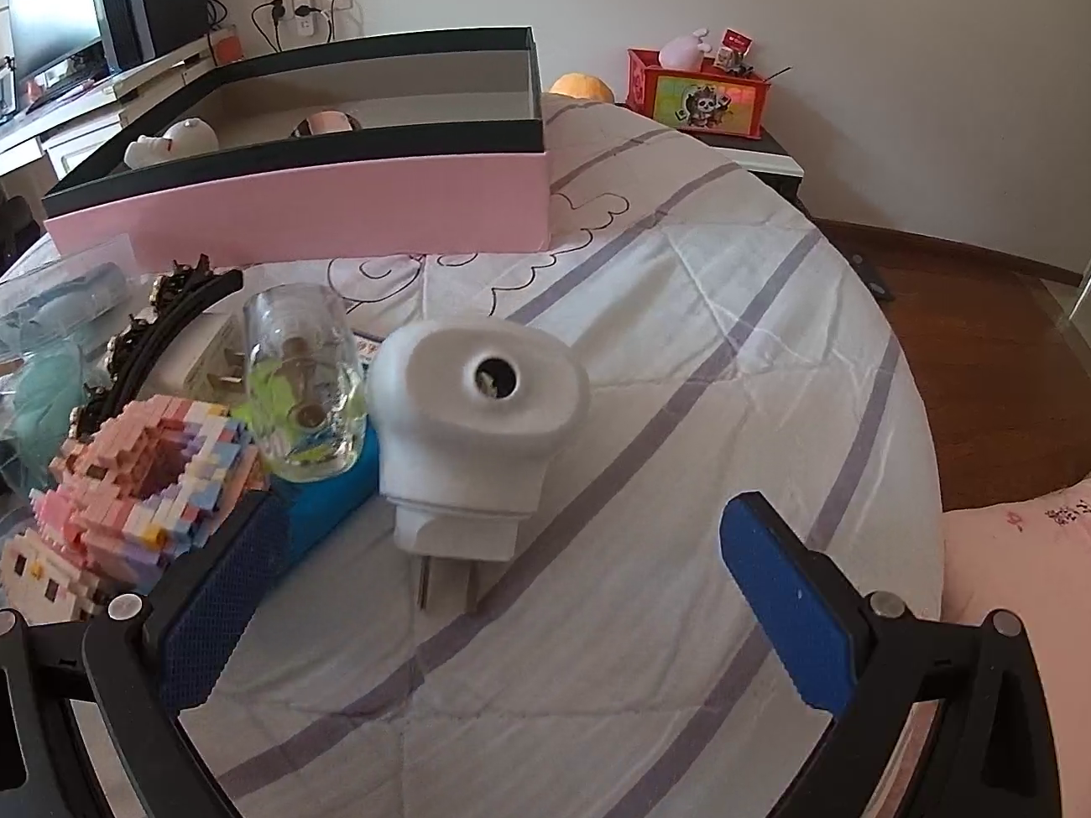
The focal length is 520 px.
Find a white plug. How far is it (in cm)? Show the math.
Location: (473, 440)
Endpoints: (376, 431), (564, 447)
Span in the image = √((564 − 376)² + (447 − 431)²) = 189 px
True span ≈ 3.8 cm
Depth = focal length × true span ÷ span in the image = 520 × 3.8 ÷ 189 = 10.5 cm
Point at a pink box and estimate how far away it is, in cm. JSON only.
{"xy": [343, 196], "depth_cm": 20.2}
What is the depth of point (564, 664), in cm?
10.1
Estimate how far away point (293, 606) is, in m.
0.113
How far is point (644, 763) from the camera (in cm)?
8.2
